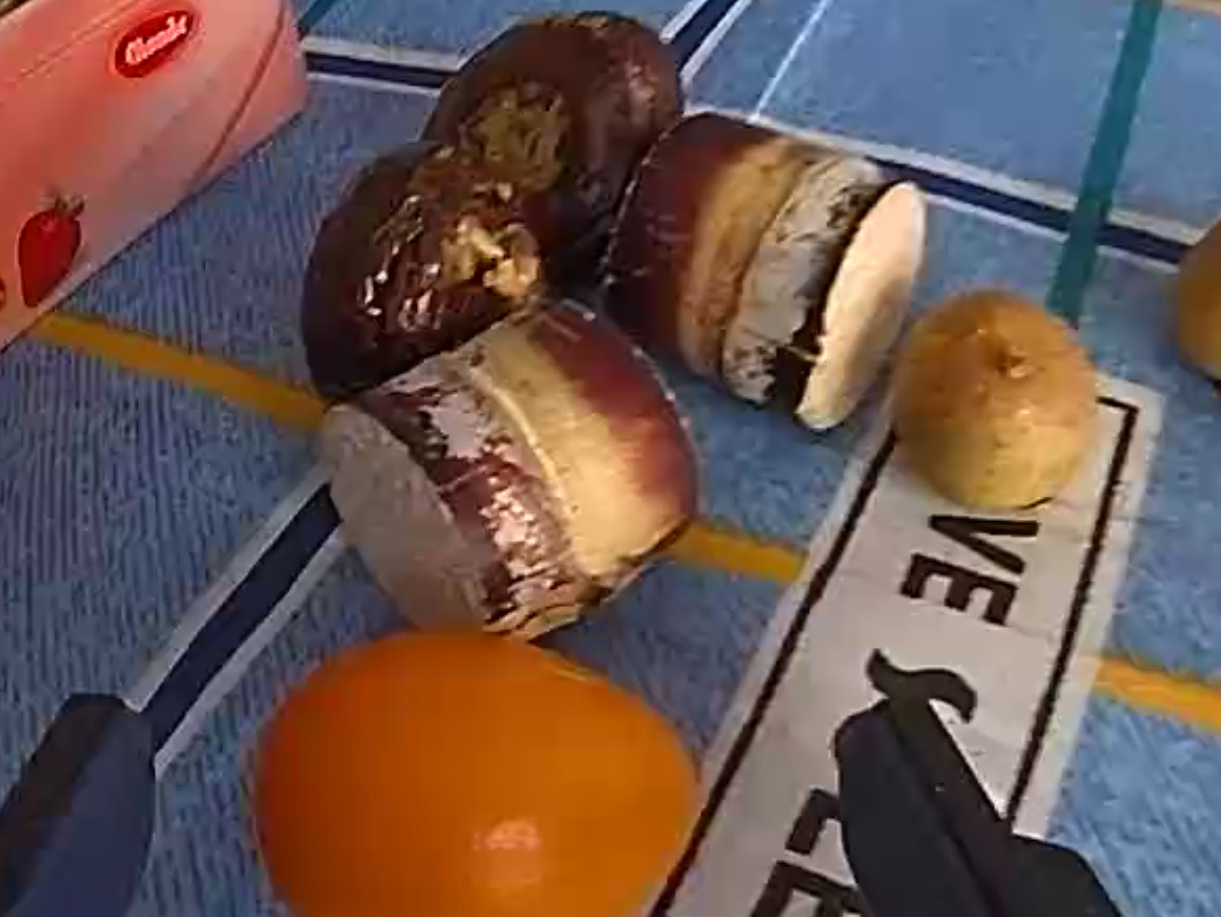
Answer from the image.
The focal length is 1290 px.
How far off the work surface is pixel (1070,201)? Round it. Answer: Relative to the work surface, the height of pixel (1070,201) is 0 cm.
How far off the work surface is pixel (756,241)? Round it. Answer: Measured up from the work surface, pixel (756,241) is at 3 cm.
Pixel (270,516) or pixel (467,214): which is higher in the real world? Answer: The one that's higher is pixel (467,214).
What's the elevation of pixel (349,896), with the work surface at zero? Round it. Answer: Relative to the work surface, the height of pixel (349,896) is 2 cm.
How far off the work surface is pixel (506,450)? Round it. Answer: Relative to the work surface, the height of pixel (506,450) is 3 cm.
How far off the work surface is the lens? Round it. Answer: The lens's height over the work surface is 13 cm.
